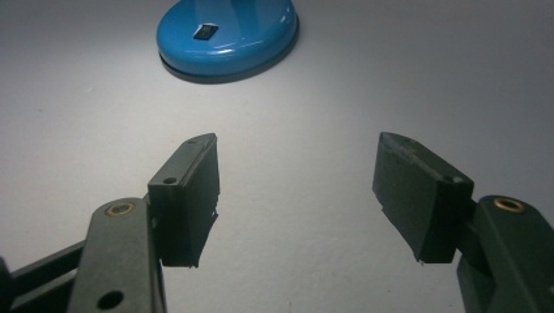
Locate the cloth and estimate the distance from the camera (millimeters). I'd need a view that shows the cloth, and this one doesn't.
